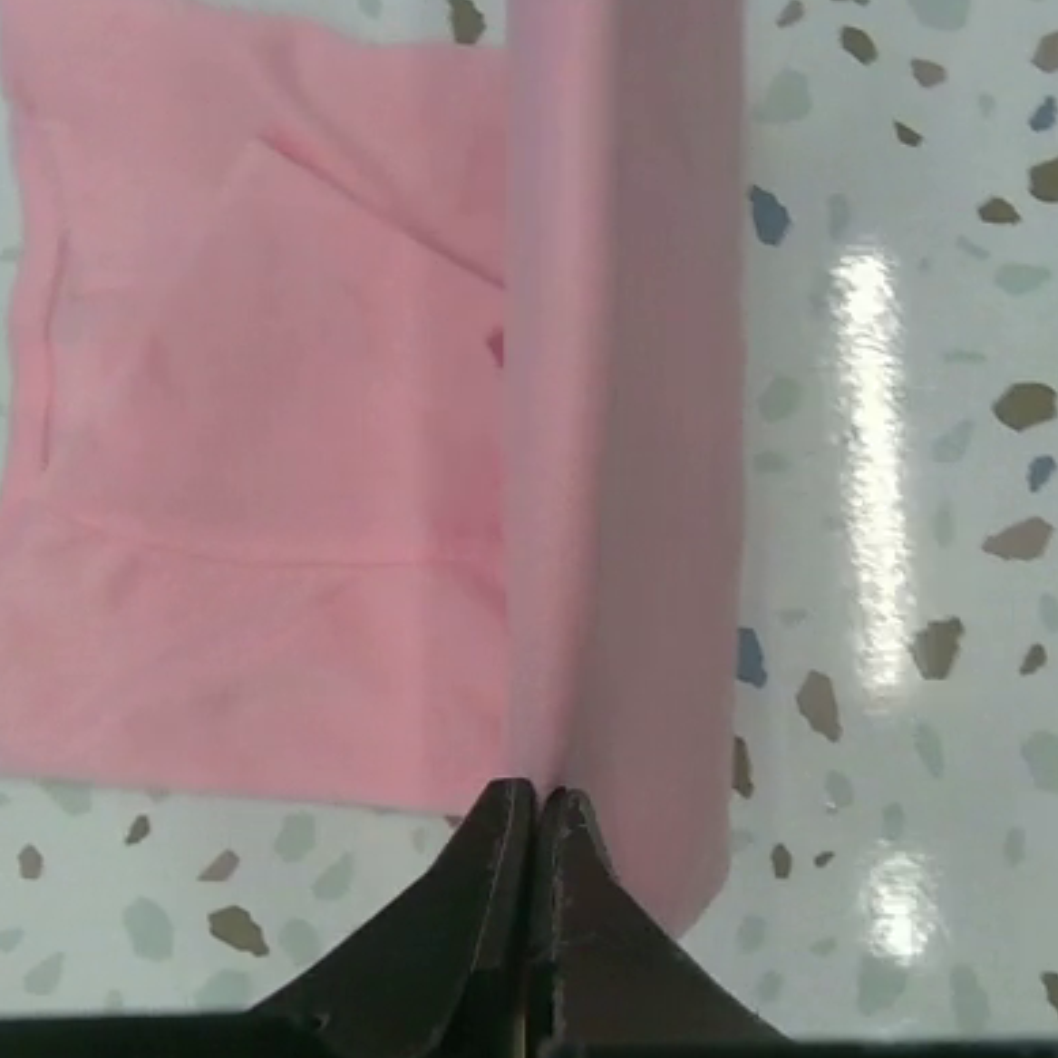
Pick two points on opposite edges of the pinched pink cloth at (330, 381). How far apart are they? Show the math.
Actual size ≈ 23.8 cm
Edge pixels: (313, 799), (345, 38)
Size in pixels = sqrt((345 - 313)^2 + (799 - 38)^2) = 762 px
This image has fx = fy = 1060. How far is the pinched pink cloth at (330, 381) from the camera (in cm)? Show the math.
Depth = focal length * actual size / size in pixels = 1060 * 23.8 / 762 = 33.1 cm
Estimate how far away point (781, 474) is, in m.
0.319
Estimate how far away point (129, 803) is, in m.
0.323
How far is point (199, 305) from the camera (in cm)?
33.0
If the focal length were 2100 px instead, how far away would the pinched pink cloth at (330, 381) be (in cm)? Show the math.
Depth = focal length * actual size / size in pixels = 2100 * 23.8 / 762 = 65.6 cm
